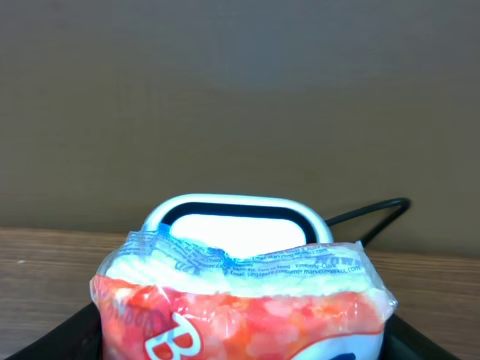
Quick one: depth of the bag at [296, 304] in inches? Reply in plain English.
Answer: It's about 2.6 inches away.
sideways offset the bag vs gripper
Give it in inches. Reply in plain English.
Answer: That's 0.5 inches to the right.
